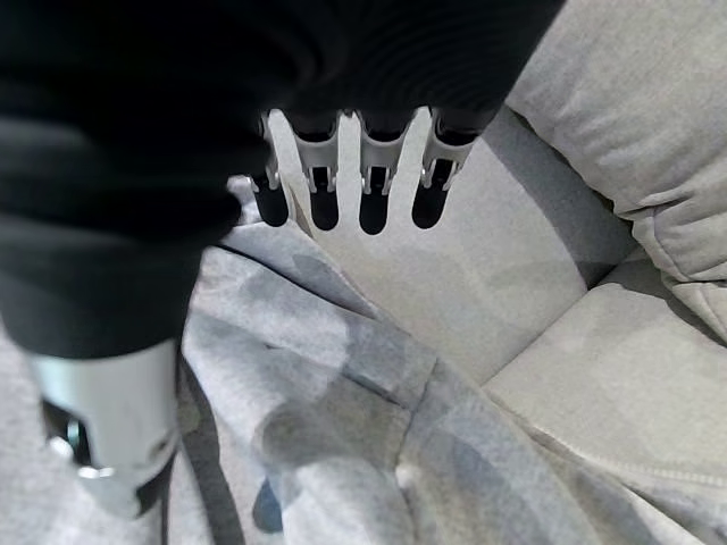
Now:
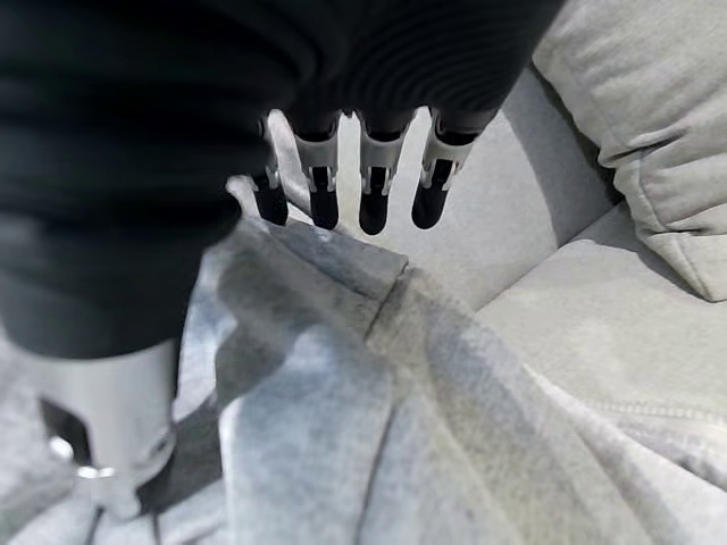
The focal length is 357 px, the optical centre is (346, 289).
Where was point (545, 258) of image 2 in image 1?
[575, 301]
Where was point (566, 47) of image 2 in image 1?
[565, 125]
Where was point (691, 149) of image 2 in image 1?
[701, 208]
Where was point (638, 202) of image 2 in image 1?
[658, 255]
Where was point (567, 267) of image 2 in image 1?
[597, 315]
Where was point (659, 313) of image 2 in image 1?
[691, 367]
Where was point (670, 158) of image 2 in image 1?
[682, 216]
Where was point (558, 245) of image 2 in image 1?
[586, 288]
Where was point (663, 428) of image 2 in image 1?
[696, 496]
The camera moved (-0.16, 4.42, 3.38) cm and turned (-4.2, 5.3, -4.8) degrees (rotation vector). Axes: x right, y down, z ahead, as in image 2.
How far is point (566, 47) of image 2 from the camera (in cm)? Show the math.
Same point in image 1: (565, 125)
Lens distortion: small
With the camera's turn undone = (565, 125) rotated by (4.2, -5.3, 4.8) degrees = (542, 119)
Shift in y = 119 - 47 = 72 px
Pixels from centre = 119 - 289 = -170 px
Depth = (focal length · move down - pixels from centre · move ahead) / shift = (357 · 4.42 - (-170) · 3.38) / 72 = (1577.94 - (-574.6)) / 72 = 2152.54 / 72 = 29.9 cm
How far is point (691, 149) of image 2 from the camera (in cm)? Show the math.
Same point in image 1: (701, 208)
Lens distortion: small
With the camera's turn undone = (701, 208) rotated by (4.2, -5.3, 4.8) degrees = (651, 215)
Shift in y = 215 - 149 = 66 px
Pixels from centre = 215 - 289 = -74 px
Depth = (focal length · move down - pixels from centre · move ahead) / shift = (357 · 4.42 - (-74) · 3.38) / 66 = (1577.94 - (-250.12)) / 66 = 1828.06 / 66 = 27.7 cm
